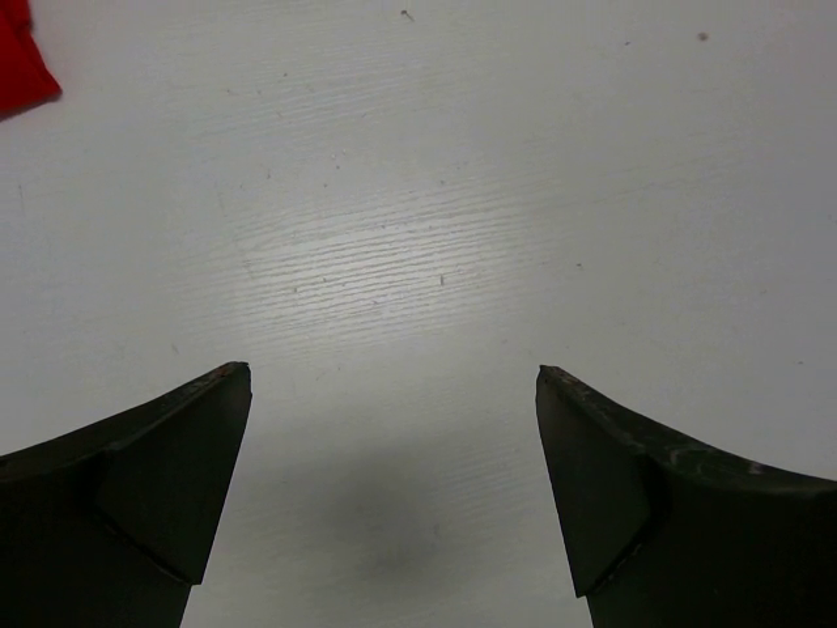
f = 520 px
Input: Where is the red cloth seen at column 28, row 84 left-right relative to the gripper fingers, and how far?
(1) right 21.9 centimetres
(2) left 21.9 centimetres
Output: 2
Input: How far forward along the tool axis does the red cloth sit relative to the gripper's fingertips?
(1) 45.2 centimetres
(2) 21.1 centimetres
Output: 2
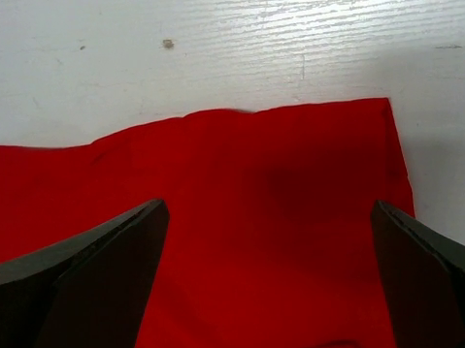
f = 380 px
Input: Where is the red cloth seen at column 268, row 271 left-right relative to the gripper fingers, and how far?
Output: left 0.4 centimetres
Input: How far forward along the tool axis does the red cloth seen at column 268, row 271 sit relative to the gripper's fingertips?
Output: 1.5 centimetres
